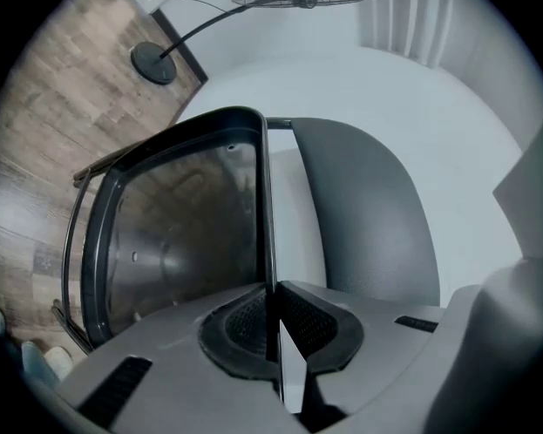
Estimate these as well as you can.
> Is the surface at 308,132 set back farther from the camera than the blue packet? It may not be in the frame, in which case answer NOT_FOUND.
NOT_FOUND
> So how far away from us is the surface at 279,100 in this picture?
34.2 centimetres
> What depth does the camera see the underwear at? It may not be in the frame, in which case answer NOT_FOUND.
NOT_FOUND
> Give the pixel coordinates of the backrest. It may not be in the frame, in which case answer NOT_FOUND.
365,213
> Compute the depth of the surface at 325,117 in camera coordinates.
26.7 centimetres
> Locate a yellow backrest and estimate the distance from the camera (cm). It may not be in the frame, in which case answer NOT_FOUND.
NOT_FOUND
